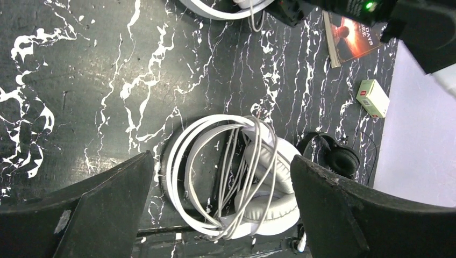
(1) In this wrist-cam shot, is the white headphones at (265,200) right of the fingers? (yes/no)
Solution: yes
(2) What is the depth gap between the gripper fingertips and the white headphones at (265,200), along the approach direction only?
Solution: about 64 millimetres
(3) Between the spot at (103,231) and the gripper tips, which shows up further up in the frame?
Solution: the gripper tips
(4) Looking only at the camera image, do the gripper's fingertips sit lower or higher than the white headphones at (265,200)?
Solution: higher
